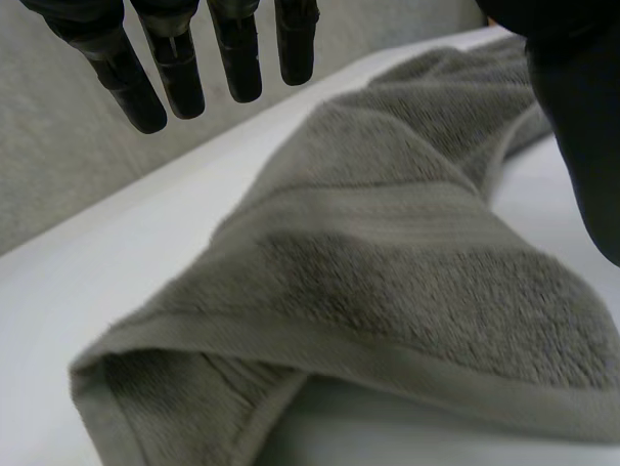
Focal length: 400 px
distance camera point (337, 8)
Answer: 36.6 inches.
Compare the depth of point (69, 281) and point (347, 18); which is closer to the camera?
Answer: The nearer one is point (69, 281).
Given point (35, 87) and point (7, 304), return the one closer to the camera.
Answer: That's point (7, 304).
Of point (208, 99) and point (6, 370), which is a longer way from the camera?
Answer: I think point (208, 99).
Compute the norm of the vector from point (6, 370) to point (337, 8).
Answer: 36.5 inches or so.
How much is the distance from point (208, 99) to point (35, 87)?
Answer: They're about 11.1 inches apart.
